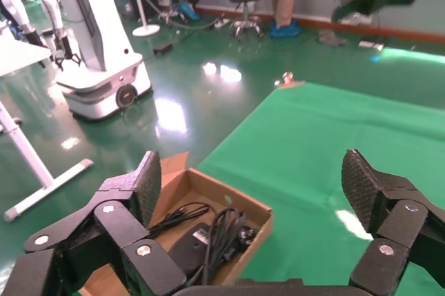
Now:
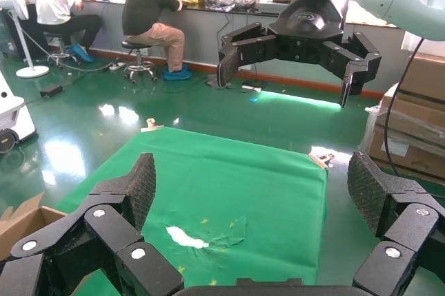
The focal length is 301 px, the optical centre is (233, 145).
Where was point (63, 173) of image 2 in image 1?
[176, 129]
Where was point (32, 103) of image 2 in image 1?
[147, 60]
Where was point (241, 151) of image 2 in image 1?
[416, 118]
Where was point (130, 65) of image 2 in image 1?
[236, 21]
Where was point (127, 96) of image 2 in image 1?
[232, 55]
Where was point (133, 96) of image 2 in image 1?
[238, 55]
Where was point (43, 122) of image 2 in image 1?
[156, 79]
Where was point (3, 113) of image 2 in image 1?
[126, 69]
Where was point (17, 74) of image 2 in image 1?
[133, 33]
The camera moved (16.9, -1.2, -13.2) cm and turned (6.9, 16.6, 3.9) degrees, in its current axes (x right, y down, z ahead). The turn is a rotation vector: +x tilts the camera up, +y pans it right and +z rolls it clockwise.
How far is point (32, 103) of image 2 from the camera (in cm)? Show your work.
In image 1: (147, 60)
Lens distortion: small
With the camera's turn undone = (147, 60) rotated by (-6.9, -16.6, -3.9) degrees = (40, 99)
Disparity in x = 40 - 32 = 8 px, too small to triangulate
Depth ≈ 287.3 cm
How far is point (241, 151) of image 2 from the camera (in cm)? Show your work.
In image 1: (416, 118)
Lens distortion: small
With the camera's turn undone = (416, 118) rotated by (-6.9, -16.6, -3.9) degrees = (311, 147)
Disparity in x = 311 - 241 = 70 px
Pixels from centre = 311 - 233 = 78 px
Depth = (focal length × move right - pixels from centre × move ahead) / disparity = (301 × 16.9 - 78 × (-13.2)) / 70 = (5086.9 - (-1029.6)) / 70 = 6116.5 / 70 = 87.4 cm
